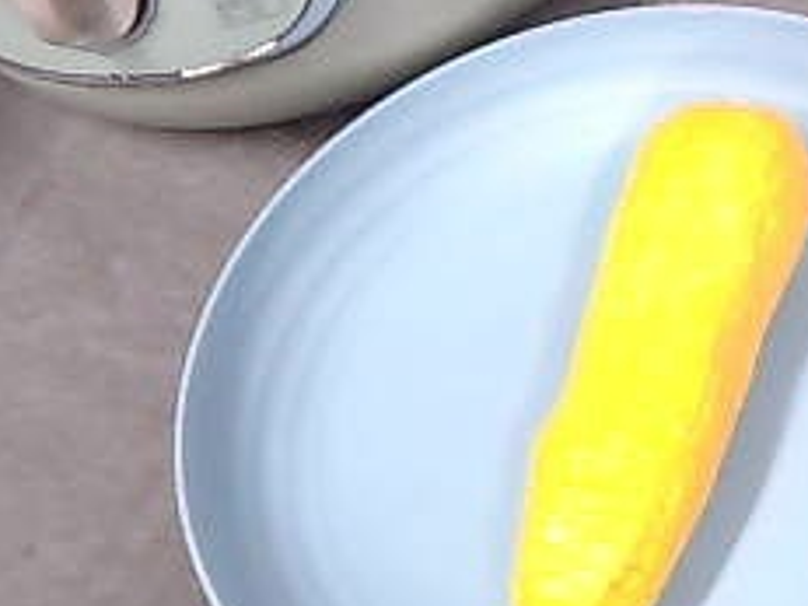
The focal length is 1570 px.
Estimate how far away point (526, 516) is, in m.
0.325
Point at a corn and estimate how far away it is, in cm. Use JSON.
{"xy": [718, 197], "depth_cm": 33.4}
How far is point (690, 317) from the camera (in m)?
0.325
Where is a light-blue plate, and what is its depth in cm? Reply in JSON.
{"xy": [383, 338], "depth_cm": 38.6}
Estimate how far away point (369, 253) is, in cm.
39.5
